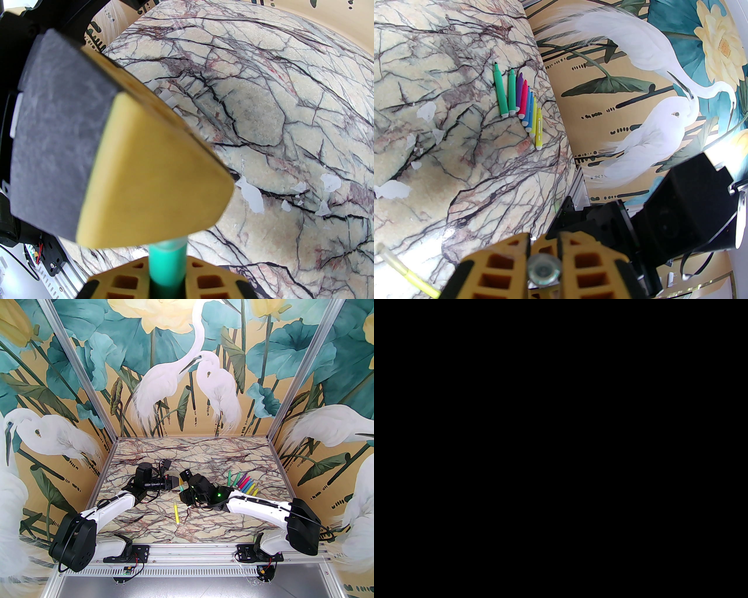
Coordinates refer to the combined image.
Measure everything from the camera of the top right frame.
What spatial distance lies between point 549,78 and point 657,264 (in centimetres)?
71.7

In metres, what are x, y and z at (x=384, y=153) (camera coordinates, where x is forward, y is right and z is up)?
(0.157, -0.177, -0.011)

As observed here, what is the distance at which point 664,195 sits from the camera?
0.08 meters

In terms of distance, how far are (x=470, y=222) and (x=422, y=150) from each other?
123 mm

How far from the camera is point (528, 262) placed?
0.209 ft

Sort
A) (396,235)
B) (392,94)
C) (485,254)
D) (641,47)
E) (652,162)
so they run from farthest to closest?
(652,162), (641,47), (392,94), (396,235), (485,254)

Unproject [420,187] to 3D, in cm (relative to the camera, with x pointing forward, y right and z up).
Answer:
(19.5, -14.8, -5.3)

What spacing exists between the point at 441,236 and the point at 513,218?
0.530 ft

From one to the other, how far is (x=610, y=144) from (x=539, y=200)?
0.41 meters

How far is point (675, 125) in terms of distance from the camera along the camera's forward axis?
612mm

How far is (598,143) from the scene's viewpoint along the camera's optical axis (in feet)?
2.44

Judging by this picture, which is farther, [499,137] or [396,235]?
[499,137]

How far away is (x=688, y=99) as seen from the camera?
1.841ft

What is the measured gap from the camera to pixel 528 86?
50.2cm

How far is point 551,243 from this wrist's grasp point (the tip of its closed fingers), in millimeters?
37

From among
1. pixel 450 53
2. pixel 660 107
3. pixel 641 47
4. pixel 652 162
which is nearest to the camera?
pixel 450 53

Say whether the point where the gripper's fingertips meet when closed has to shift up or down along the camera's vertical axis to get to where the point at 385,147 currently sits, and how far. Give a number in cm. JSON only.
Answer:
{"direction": "up", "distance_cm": 4.2}

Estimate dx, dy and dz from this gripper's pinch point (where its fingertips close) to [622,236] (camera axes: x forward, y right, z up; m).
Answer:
(0.027, 0.062, -0.021)

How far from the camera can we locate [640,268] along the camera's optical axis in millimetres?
99

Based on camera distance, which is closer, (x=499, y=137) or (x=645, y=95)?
(x=499, y=137)

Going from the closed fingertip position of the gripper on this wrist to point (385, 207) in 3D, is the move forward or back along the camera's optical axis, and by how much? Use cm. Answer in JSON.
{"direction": "forward", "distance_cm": 5.2}

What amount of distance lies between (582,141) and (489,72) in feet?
1.61

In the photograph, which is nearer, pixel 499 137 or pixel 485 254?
pixel 485 254

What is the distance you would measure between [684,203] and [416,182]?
0.25m

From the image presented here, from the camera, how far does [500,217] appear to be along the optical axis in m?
0.31

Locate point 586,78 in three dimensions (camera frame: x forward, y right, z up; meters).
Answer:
(0.680, 0.157, 0.241)

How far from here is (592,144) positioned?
2.469 feet
